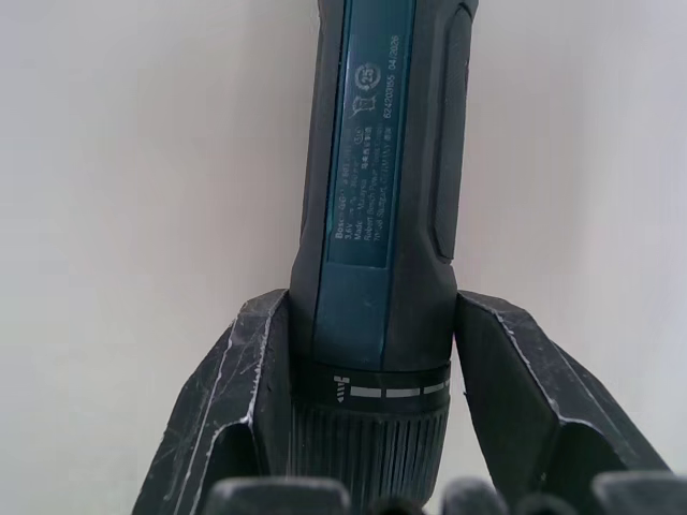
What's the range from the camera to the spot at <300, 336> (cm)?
about 8.4 cm
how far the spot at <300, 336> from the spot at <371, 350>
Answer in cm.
about 1.5 cm
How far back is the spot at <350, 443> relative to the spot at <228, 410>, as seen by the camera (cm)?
about 2.4 cm
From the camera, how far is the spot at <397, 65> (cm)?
about 7.8 cm
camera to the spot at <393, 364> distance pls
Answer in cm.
about 8.1 cm
